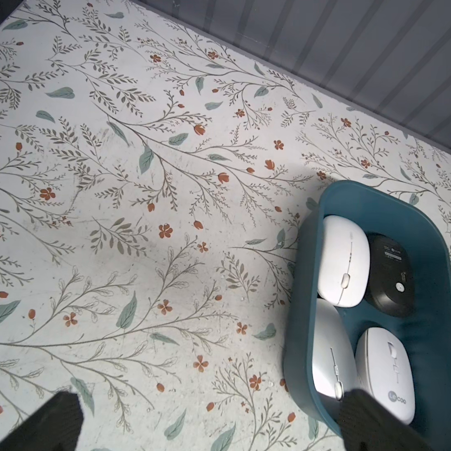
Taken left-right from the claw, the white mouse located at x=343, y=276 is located 15.4 cm to the right.
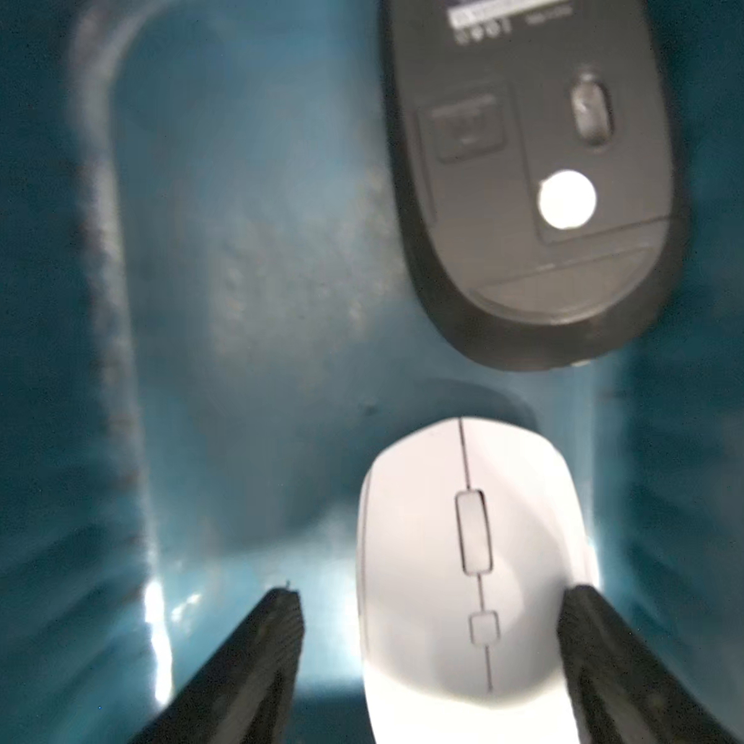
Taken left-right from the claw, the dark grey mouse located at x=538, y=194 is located 2.2 cm to the right.
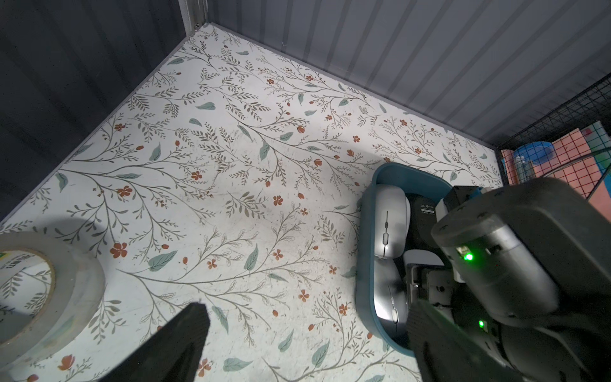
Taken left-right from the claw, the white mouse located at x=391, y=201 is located 13.1 cm to the right.
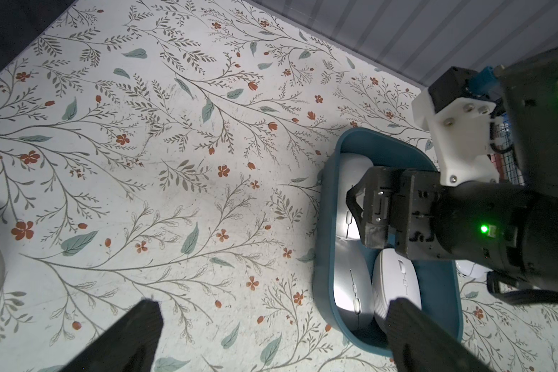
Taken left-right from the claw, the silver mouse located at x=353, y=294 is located 9.6 cm to the right.
